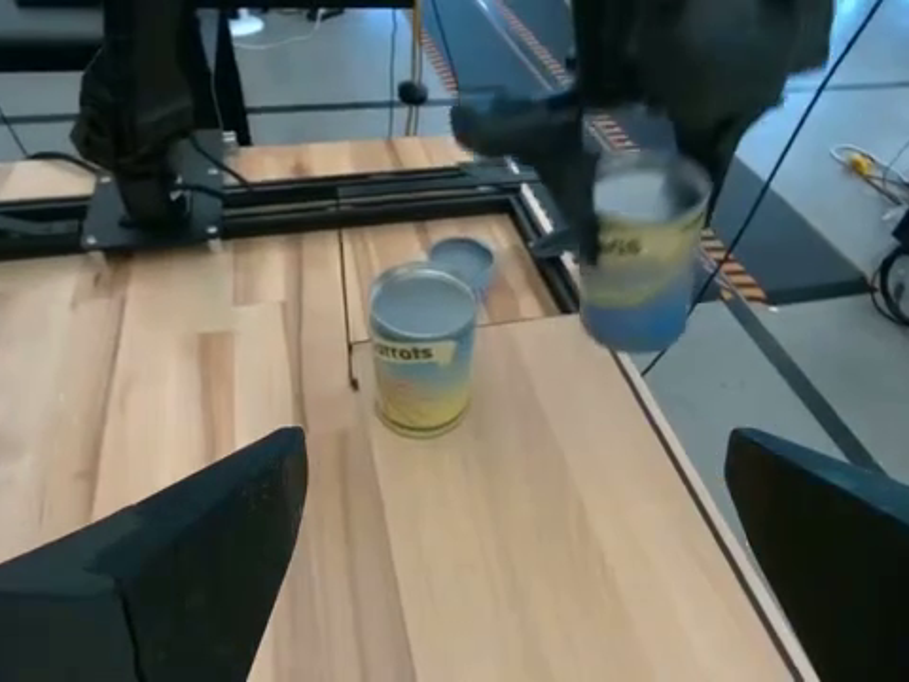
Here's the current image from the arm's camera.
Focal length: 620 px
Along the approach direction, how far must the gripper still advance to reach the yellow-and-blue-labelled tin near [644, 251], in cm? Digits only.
23.3

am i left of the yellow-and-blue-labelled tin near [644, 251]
Yes.

